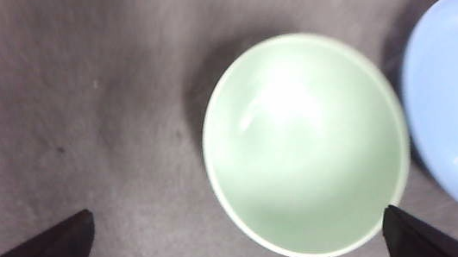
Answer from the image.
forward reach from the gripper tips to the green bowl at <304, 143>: 161 mm
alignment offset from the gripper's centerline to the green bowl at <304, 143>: Right: 47 mm, then down: 44 mm
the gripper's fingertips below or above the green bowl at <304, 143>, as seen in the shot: Below
